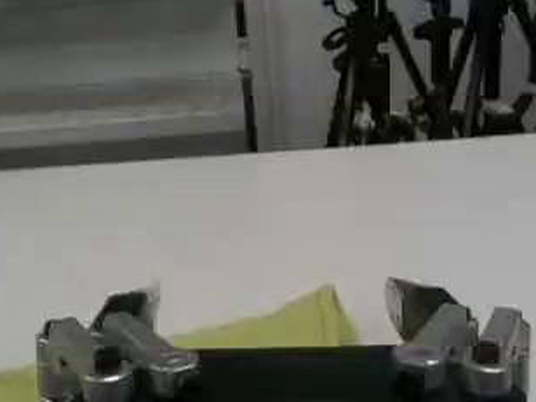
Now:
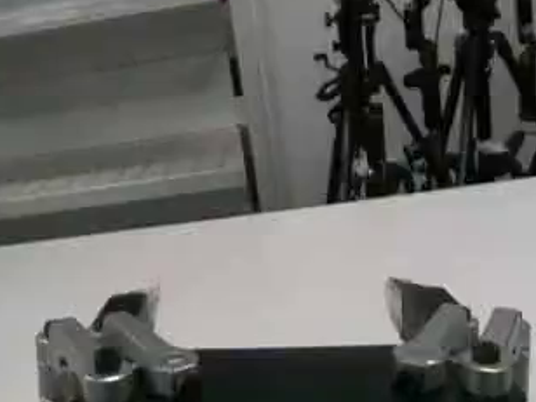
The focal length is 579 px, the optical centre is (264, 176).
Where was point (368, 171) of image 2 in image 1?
[370, 123]
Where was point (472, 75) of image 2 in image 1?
[484, 32]
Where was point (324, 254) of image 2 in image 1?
[322, 200]
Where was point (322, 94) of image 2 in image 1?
[328, 43]
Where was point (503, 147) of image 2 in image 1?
[510, 108]
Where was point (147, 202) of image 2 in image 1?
[142, 143]
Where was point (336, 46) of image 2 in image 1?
out of view
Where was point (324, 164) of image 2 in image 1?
[325, 113]
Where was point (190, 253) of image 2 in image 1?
[183, 191]
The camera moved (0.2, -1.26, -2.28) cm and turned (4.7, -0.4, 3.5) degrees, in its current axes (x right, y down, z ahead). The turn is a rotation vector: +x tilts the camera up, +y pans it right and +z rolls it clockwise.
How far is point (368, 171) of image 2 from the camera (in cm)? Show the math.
In image 1: (370, 123)
Lens distortion: small
With the camera's turn undone = (370, 123) rotated by (-4.7, 0.4, -3.5) degrees = (372, 164)
Parallax in y = 164 − 171 = -7 px, too small to triangulate
Depth by eye ≈ 117.7 cm
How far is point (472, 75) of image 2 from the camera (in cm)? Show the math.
In image 1: (484, 32)
Lens distortion: small
With the camera's turn undone = (484, 32) rotated by (-4.7, 0.4, -3.5) degrees = (477, 68)
Parallax in y = 68 − 75 = -7 px, too small to triangulate
Depth by eye ≈ 121.8 cm
